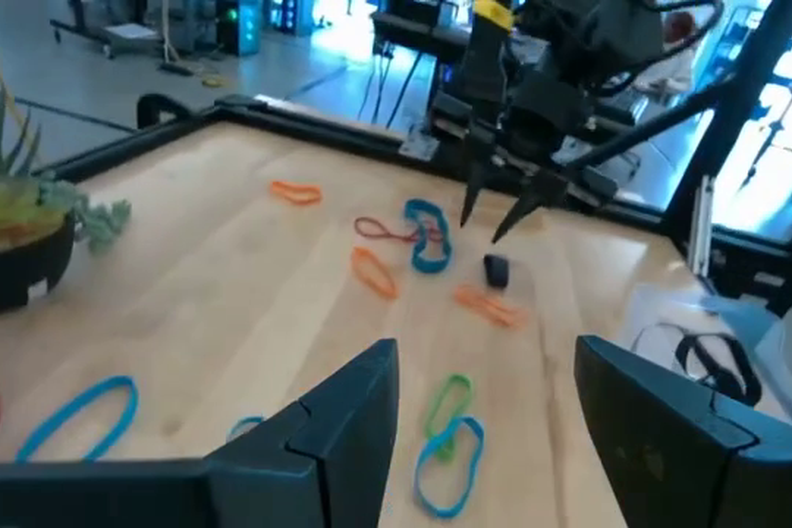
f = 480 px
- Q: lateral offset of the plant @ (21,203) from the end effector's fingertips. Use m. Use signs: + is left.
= +0.279
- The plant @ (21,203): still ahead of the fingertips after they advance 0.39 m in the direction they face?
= No
